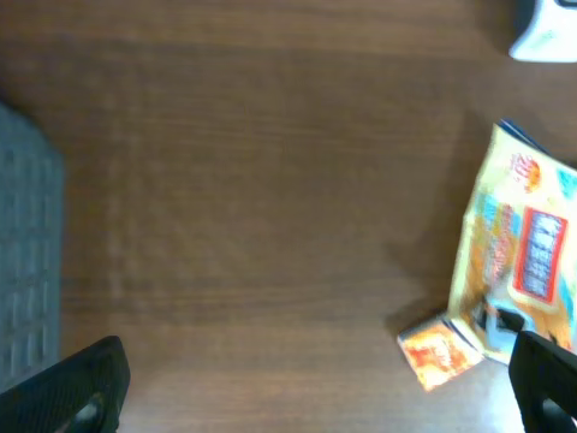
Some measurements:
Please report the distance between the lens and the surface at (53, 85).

39.8 centimeters

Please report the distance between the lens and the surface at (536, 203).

35.2 centimeters

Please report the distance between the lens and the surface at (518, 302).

32.8 centimeters

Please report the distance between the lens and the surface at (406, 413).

39.5 centimeters

